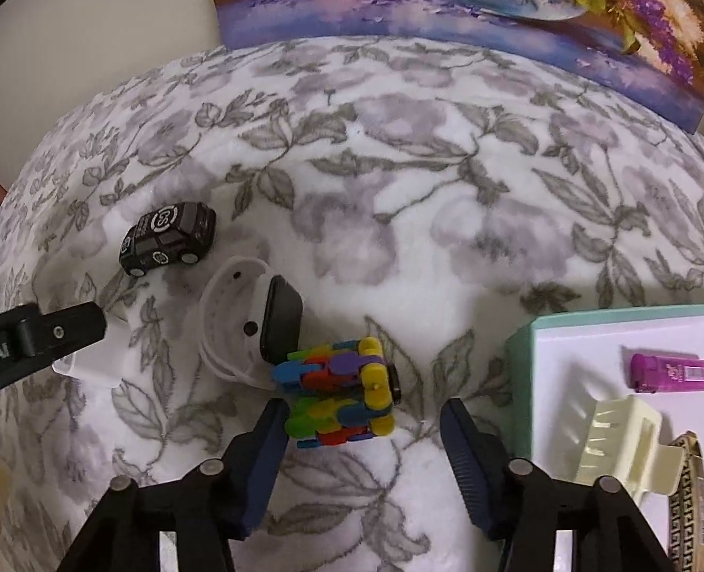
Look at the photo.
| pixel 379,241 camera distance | 0.162 metres. |
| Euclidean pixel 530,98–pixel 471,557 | 0.310 metres. |
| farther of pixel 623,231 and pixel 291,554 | Pixel 623,231. |
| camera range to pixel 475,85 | 0.213 metres. |
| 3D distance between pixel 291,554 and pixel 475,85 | 0.329 metres. |
